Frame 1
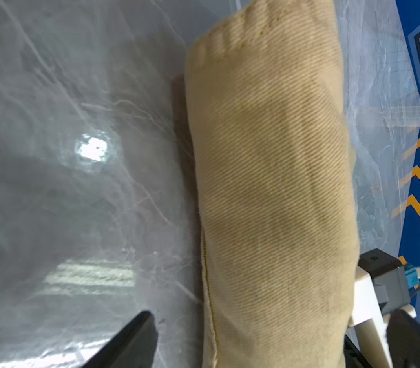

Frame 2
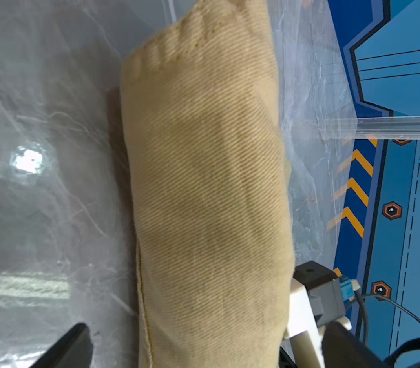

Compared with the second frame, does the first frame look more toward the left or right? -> left
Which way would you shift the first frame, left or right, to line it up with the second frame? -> left
